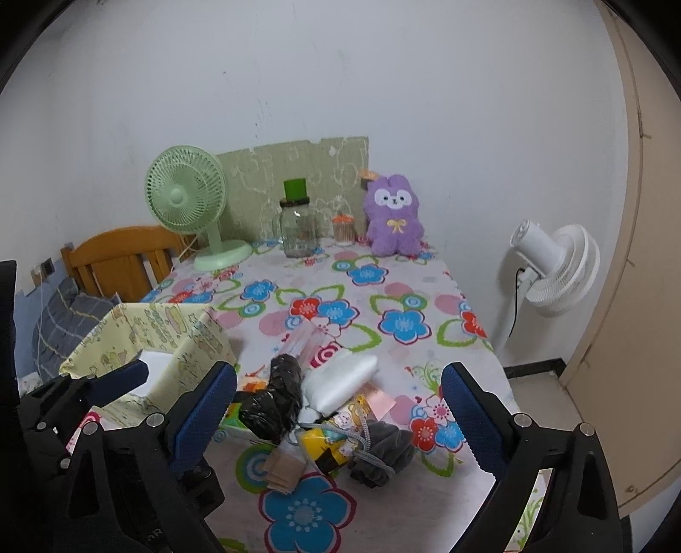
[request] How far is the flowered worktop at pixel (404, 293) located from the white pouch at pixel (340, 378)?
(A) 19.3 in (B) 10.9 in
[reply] (B)
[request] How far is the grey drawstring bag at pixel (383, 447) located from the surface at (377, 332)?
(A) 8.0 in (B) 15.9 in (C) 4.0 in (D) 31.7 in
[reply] (A)
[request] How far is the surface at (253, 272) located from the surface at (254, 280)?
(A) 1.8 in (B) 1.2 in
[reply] (A)
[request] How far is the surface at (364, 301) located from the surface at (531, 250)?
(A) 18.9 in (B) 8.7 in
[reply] (A)
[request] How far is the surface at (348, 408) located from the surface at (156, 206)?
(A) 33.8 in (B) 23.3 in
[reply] (B)
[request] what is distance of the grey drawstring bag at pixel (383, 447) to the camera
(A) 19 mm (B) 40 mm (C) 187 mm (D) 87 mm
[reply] (C)
